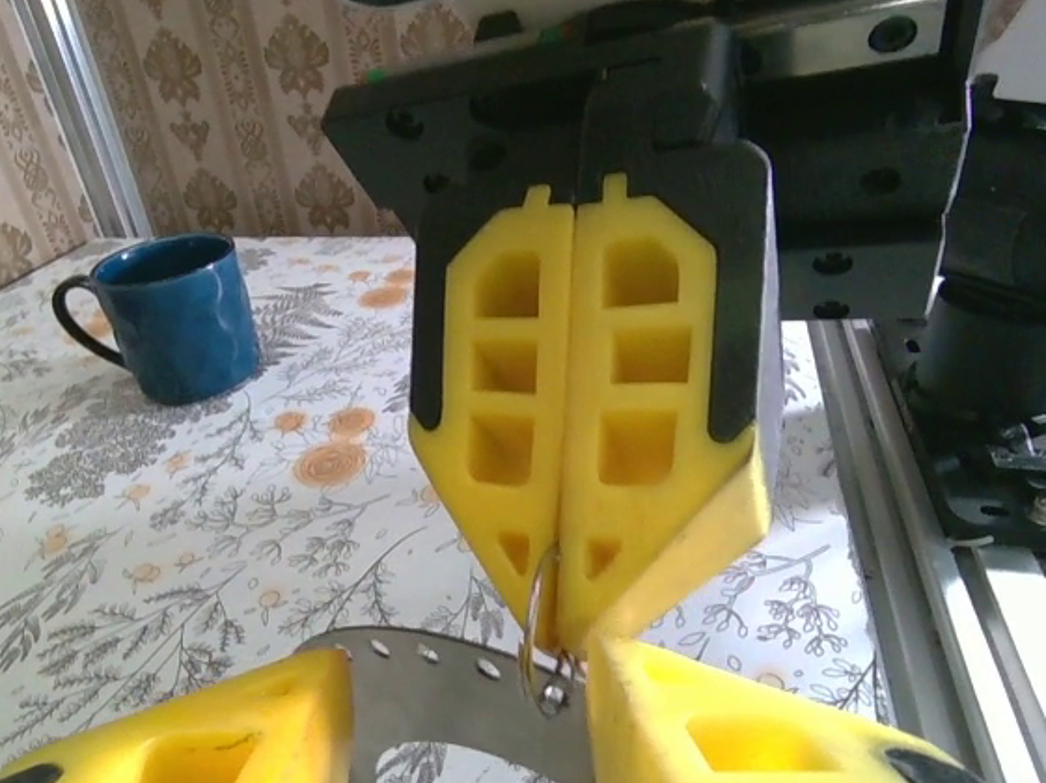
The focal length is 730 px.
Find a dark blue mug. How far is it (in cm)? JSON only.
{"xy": [174, 299], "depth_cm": 42.1}
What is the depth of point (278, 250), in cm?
69.6
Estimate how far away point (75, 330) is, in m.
0.468
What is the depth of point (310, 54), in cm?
67.7
